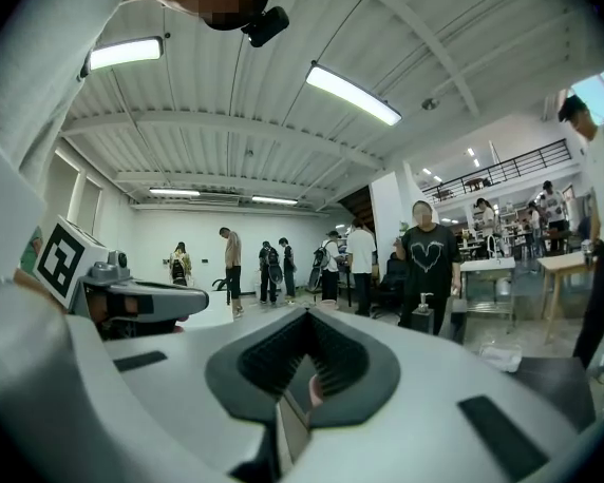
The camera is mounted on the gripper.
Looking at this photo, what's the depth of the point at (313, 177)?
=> 309 cm
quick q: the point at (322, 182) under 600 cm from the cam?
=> yep
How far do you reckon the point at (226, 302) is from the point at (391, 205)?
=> 298 cm
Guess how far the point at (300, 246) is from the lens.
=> 445 cm
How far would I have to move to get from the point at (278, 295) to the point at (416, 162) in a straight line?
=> 389 cm
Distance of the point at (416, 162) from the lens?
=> 204 cm
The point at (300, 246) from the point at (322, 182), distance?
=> 188 cm
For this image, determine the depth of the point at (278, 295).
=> 374 cm
